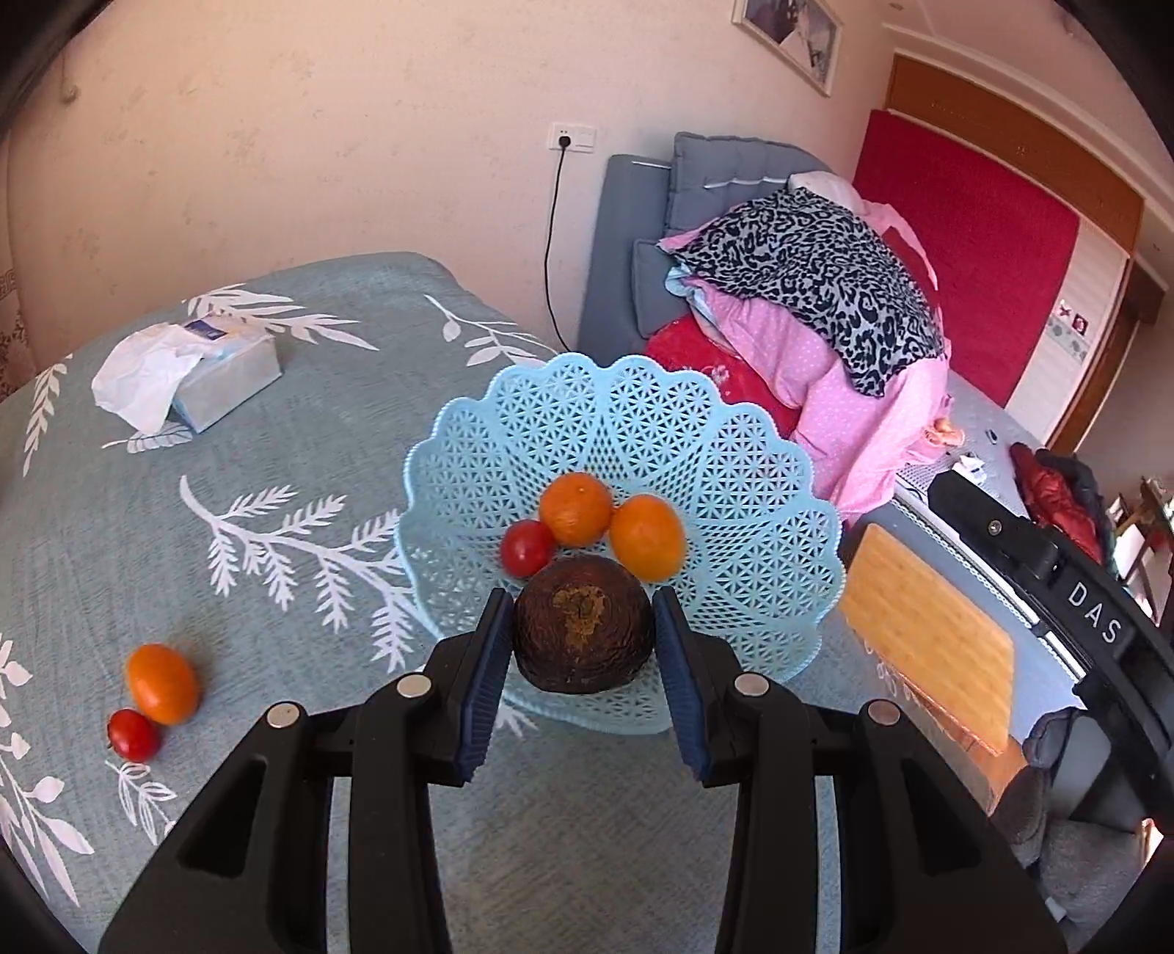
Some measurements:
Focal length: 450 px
> Which direction, left or right, would you tug the tissue pack to get it nearer the middle of the image?
right
> Suppose a detector swapped the horizontal pixel positions of the orange at (577, 505) and the tissue pack, with x growing rightward. Would the x-value it gives the tissue pack be too large or too small?
too large
